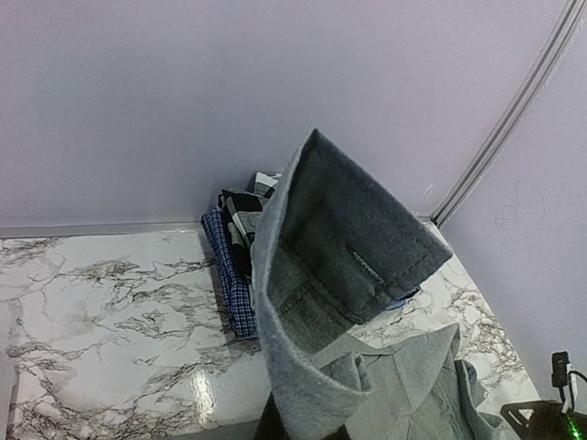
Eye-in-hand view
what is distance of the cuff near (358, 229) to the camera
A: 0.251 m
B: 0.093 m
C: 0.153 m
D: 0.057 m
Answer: B
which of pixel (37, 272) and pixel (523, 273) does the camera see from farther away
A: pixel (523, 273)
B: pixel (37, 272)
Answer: A
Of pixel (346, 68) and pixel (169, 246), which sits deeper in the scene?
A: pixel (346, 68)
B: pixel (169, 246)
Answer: B
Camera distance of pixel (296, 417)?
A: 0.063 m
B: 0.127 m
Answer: A
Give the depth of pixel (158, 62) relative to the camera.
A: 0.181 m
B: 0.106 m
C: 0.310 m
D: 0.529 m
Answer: C
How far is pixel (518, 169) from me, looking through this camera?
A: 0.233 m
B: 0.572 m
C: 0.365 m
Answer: B
